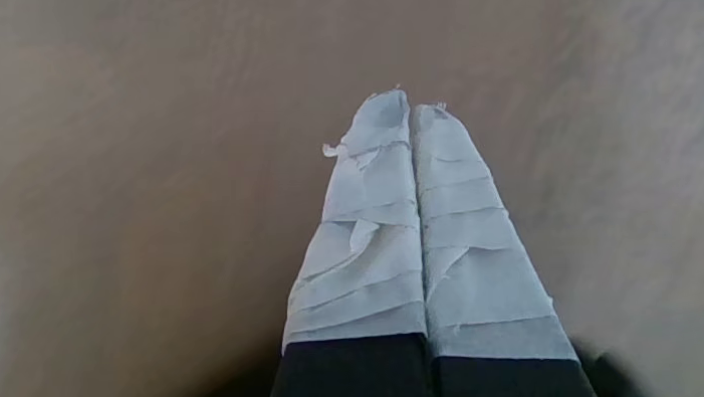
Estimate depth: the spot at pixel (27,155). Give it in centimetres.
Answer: 44.1 cm
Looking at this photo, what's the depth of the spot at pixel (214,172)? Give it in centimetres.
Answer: 51.8 cm
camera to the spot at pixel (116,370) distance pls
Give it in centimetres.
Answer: 55.8 cm
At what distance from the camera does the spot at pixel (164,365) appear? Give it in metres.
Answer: 0.580 m
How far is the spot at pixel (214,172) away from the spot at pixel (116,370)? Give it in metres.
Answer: 0.190 m
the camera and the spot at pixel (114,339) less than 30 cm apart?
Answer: no
